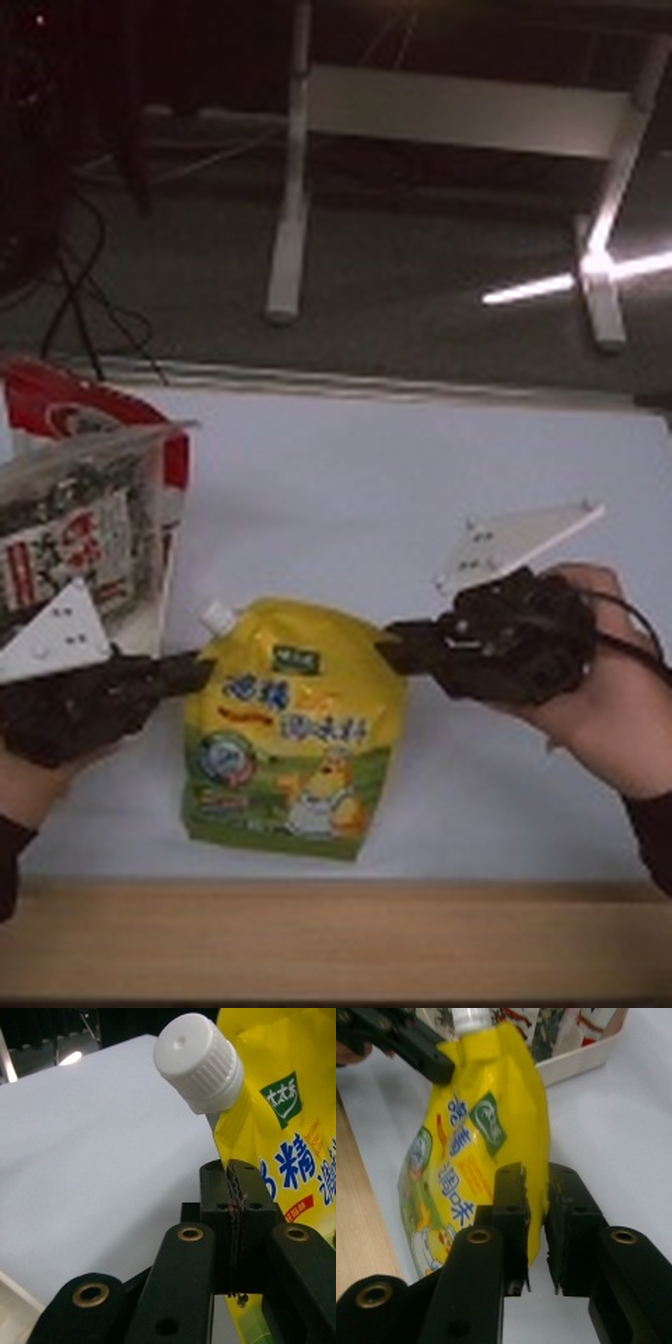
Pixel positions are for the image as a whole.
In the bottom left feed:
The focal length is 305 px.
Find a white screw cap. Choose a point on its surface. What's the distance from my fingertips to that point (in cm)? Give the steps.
Where the fingertips would meet: pixel (223, 1196), depth ≈ 11.4 cm
White screw cap: pixel (198, 1062), depth ≈ 9.0 cm
Ahead = object depth - fingertip depth = 9.0 - 11.4 = -2.4 cm
Right of the fingertips ≈ -0.9 cm
Down from the fingertips ≈ -4.2 cm
Distance = sqrt(ahead^2 + right^2 + down^2) = sqrt((-2.4)^2 + (-0.9)^2 + (-4.2)^2) = 4.9 cm
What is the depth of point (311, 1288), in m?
0.058
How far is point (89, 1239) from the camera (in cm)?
23.8
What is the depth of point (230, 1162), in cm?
11.7
